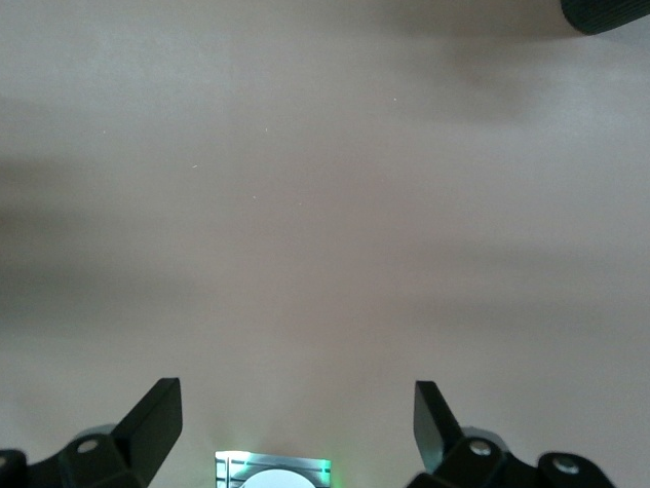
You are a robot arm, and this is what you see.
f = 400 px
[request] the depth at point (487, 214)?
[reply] 550 mm
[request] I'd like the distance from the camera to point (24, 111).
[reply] 543 mm
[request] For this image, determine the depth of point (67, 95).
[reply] 535 mm
